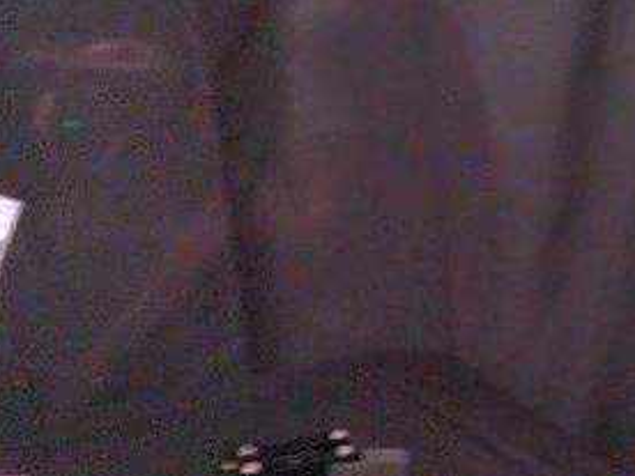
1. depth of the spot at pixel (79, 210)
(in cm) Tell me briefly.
Maybe 77.0 cm.
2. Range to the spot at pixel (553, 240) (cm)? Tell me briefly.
Somewhere near 84.1 cm.
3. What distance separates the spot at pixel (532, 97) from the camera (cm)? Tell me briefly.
80.7 cm.
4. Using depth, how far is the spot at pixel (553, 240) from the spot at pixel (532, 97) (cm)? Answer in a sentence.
That's roughly 13.5 cm.
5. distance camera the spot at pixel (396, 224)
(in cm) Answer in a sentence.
The depth is 83.9 cm.
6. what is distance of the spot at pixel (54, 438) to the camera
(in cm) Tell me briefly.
75.9 cm.
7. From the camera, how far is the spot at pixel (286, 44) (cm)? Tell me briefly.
Close to 77.6 cm.
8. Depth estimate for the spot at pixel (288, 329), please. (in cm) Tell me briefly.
Somewhere near 84.9 cm.
